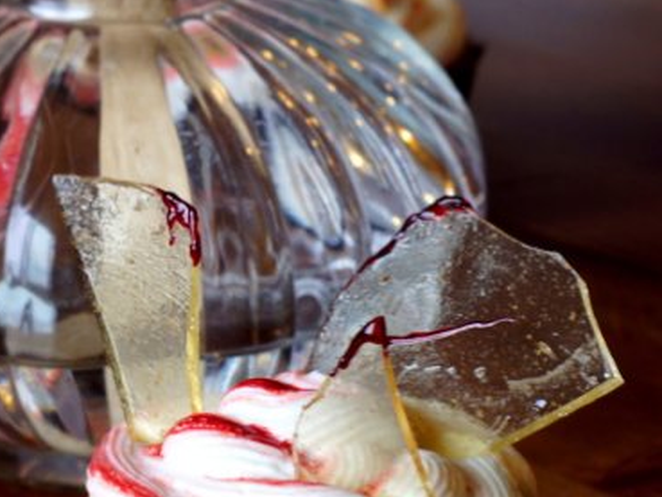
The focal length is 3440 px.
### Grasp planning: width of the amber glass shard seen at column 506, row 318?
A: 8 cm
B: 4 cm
B

